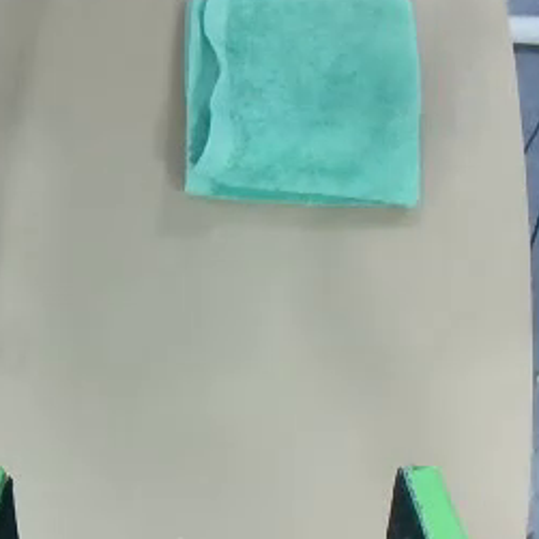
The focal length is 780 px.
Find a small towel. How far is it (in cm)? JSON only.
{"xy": [301, 71], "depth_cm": 55.9}
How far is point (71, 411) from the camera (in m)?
0.579
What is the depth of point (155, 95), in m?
0.586
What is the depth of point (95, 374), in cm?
57.9
